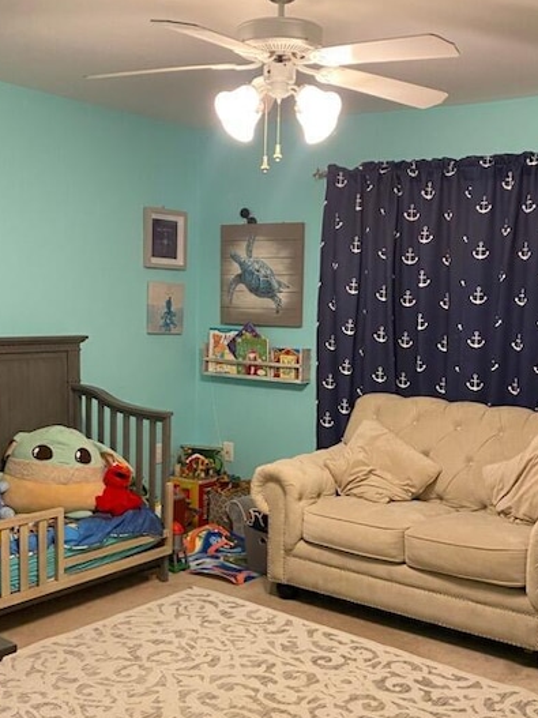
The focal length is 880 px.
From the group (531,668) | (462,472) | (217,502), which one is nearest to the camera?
(531,668)

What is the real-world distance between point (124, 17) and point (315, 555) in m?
2.31

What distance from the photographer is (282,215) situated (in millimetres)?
5229

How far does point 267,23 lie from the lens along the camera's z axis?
2.67 meters

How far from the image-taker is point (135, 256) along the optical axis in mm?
5155

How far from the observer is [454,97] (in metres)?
4.36

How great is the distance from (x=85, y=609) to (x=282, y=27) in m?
2.57

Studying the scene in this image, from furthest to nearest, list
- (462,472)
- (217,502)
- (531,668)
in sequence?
(217,502), (462,472), (531,668)

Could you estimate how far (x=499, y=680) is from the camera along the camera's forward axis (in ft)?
10.7

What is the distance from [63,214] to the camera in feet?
15.5

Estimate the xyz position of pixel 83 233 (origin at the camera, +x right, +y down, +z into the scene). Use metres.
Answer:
(-0.99, -0.66, 4.82)

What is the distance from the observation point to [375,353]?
4.75m

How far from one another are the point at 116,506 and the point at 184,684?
1.15 m

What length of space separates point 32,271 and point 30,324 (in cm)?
27

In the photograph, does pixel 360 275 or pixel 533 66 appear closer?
pixel 533 66

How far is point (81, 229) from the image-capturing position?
15.8 ft

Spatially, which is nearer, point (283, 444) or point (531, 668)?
point (531, 668)

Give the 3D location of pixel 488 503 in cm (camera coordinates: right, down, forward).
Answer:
(101, 67, 403)

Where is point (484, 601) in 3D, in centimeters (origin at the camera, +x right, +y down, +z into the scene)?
(87, 97, 348)

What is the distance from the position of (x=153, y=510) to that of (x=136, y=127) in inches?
85.6

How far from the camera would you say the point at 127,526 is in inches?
161

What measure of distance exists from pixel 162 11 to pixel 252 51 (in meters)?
0.57
